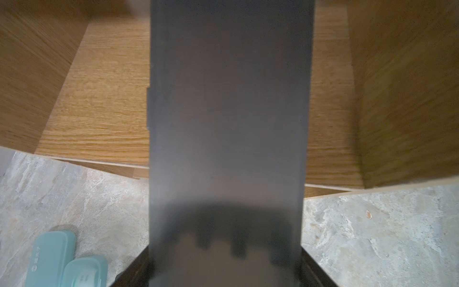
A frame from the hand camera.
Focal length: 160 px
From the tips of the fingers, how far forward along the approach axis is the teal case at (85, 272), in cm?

10.5

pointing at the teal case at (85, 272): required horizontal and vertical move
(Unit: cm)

left by 25.6 / down by 23.1

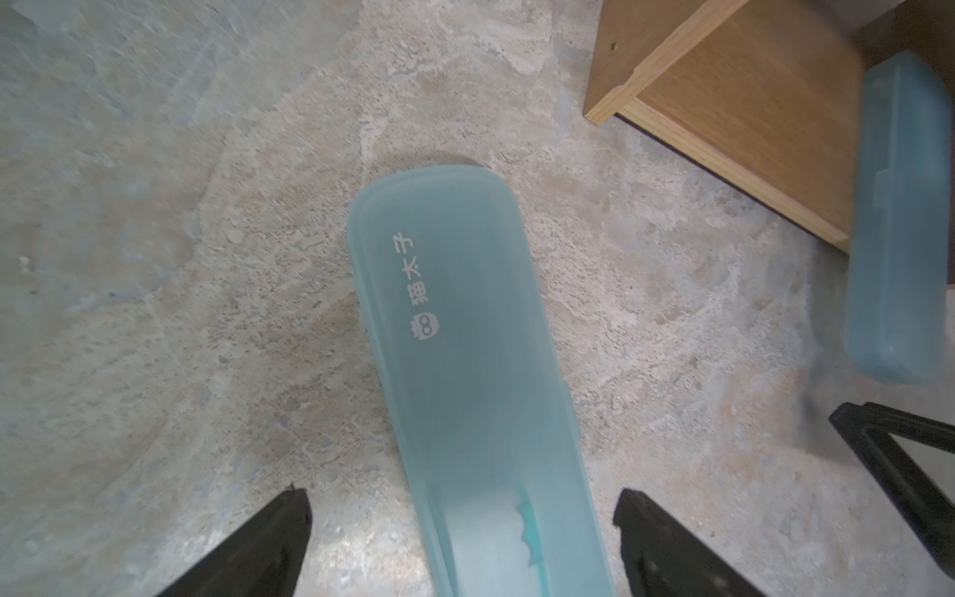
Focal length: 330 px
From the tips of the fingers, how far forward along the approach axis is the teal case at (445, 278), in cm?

6.2

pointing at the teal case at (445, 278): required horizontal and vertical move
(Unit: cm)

left by 0.8 / up by 3.8

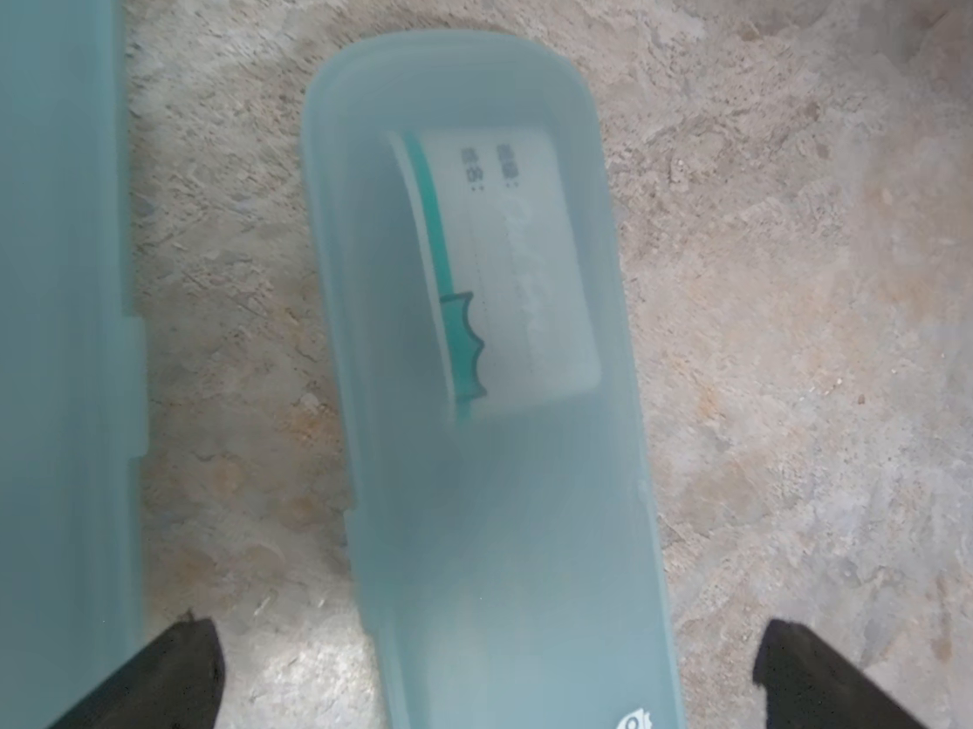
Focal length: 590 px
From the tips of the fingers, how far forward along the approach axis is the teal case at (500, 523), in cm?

3.6

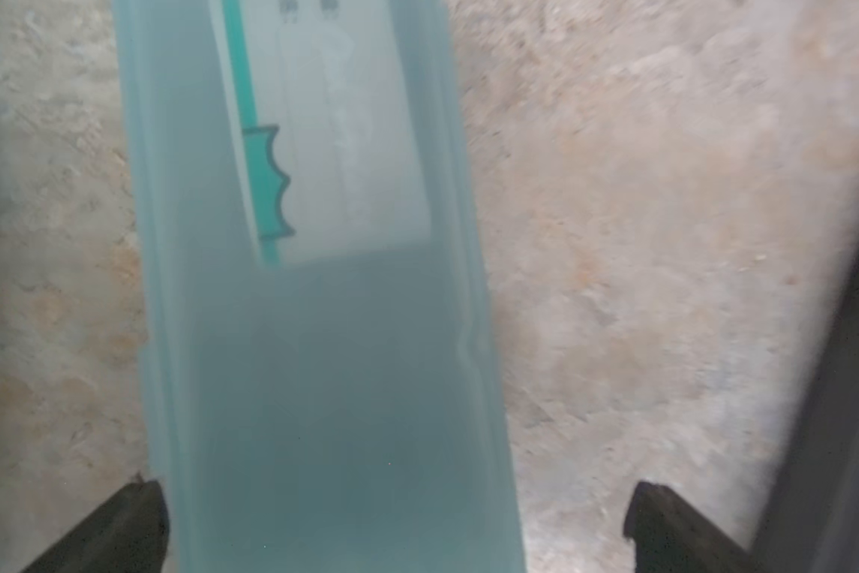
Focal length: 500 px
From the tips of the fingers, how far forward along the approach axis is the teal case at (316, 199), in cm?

3.6

